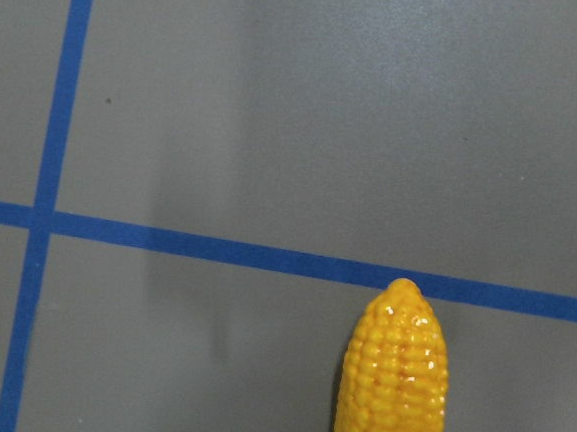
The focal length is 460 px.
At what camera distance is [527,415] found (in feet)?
0.62

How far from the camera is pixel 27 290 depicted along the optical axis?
0.21 meters

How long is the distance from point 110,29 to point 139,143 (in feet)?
0.17

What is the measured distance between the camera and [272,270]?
19.9 cm

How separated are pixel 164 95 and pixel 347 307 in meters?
0.12

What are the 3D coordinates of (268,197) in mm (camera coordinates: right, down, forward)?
(-9, -8, 199)

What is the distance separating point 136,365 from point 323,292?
89mm

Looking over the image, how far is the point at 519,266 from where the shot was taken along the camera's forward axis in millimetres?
189

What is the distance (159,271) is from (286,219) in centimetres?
6.0

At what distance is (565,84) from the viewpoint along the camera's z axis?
0.19 m

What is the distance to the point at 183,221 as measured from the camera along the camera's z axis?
202 millimetres

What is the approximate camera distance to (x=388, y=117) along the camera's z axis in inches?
7.62

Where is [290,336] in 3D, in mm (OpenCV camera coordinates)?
(1, 52, 198)

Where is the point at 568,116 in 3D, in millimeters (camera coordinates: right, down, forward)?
(116, -41, 187)

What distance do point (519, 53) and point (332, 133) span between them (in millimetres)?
85

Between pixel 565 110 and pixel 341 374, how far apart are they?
145mm

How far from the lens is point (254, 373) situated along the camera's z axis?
20.0 cm

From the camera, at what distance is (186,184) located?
0.662ft
